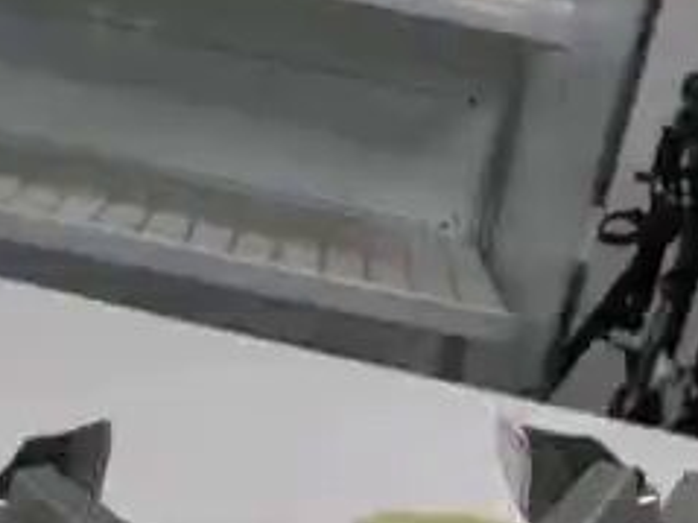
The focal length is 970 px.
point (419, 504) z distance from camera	588 millimetres.
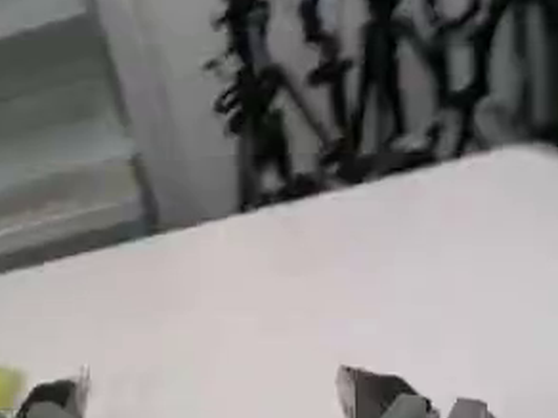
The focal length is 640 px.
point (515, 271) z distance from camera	482 millimetres.
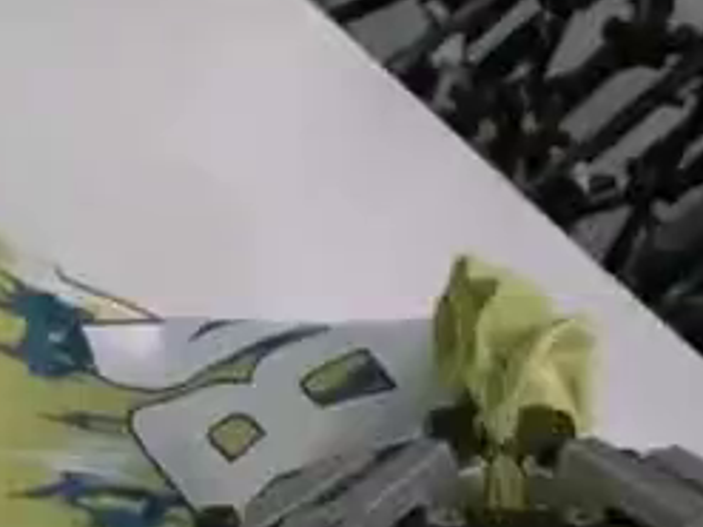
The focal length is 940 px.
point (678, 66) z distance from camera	1228 millimetres.
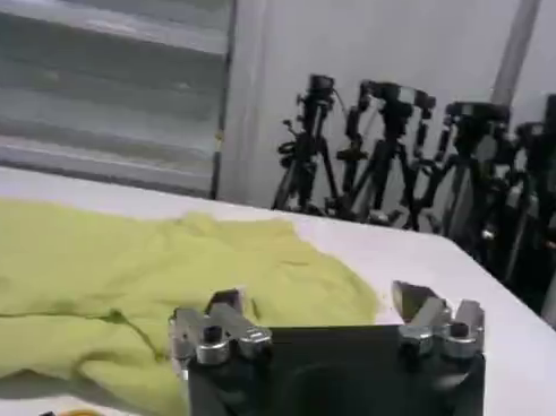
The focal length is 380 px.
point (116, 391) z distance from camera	238 millimetres.
